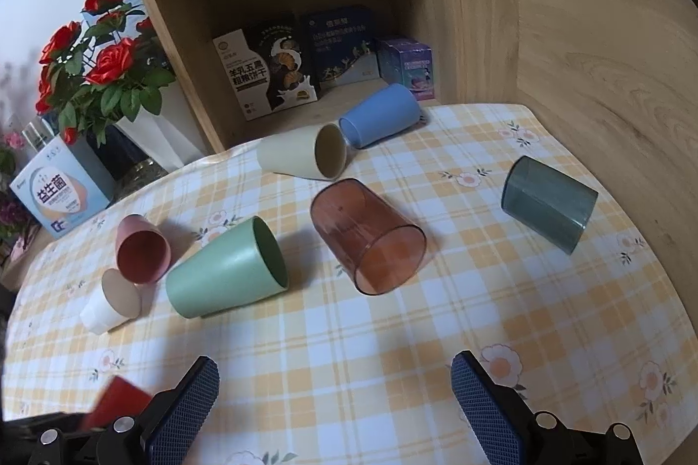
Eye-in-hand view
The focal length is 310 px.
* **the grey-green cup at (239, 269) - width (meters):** 0.062
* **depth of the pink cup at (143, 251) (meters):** 0.344
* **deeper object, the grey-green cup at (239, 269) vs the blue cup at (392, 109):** blue cup
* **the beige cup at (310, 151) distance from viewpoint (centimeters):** 32.5
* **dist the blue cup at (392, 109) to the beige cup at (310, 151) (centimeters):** 14.8
